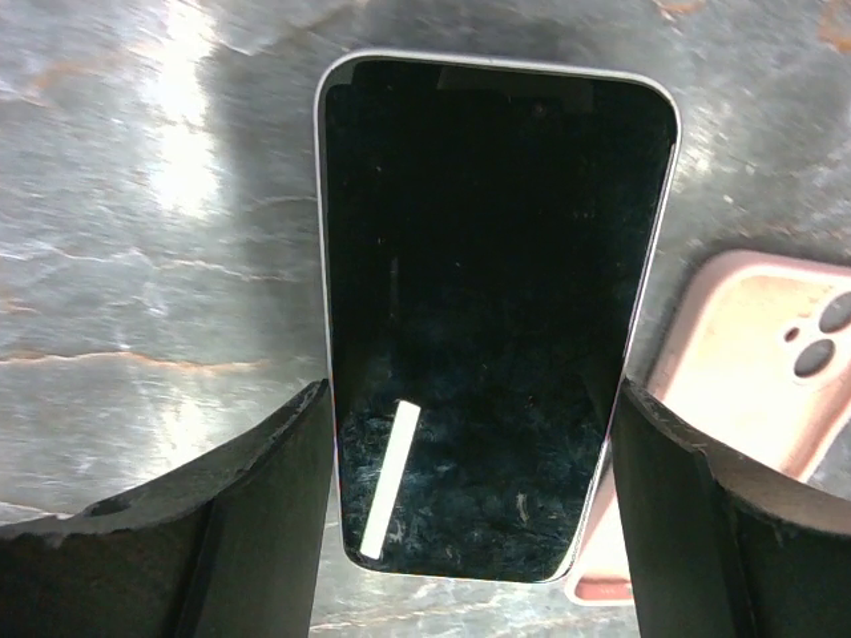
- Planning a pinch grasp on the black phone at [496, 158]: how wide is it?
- 6.7 cm
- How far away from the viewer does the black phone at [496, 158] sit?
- 11.1 cm
